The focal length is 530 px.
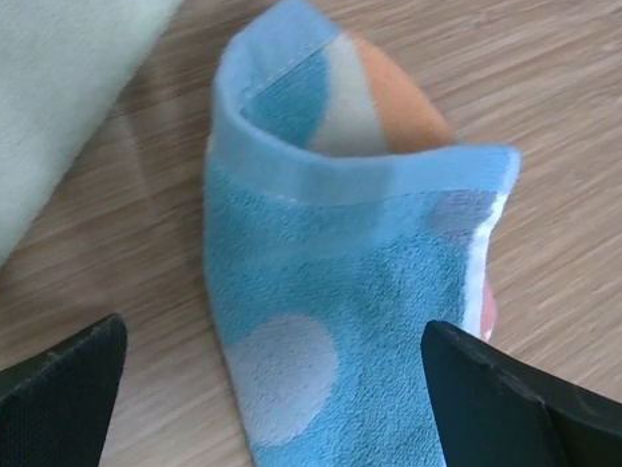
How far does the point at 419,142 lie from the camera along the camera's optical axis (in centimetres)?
16.9

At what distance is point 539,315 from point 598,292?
0.039m

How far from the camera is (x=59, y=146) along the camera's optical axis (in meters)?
0.131

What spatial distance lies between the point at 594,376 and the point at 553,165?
0.115m

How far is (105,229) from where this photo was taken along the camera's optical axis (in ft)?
0.466

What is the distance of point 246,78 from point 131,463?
120 mm

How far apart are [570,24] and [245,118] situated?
5.70 inches

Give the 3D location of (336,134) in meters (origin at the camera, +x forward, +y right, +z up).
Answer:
(0.158, 0.007, 0.029)

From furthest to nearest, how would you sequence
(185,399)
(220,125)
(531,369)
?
(185,399) → (220,125) → (531,369)

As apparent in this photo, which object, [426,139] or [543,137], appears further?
[543,137]

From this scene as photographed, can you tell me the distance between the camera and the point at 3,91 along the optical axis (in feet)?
0.401

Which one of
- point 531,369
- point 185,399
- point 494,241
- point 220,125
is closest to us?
point 531,369

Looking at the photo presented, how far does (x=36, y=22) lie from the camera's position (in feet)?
0.403

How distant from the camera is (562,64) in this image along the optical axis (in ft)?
0.692

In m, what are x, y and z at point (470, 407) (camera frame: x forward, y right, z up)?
(0.109, 0.033, -0.037)

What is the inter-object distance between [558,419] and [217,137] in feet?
0.333

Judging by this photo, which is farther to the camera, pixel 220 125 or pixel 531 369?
pixel 220 125

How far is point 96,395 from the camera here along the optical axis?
12.0cm

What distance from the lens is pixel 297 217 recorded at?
150mm

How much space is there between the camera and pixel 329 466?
0.174 metres

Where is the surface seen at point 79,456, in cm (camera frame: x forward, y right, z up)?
(10.8, -5.0, -4.8)

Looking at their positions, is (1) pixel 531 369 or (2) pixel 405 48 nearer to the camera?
(1) pixel 531 369

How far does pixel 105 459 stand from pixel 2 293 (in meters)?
0.060
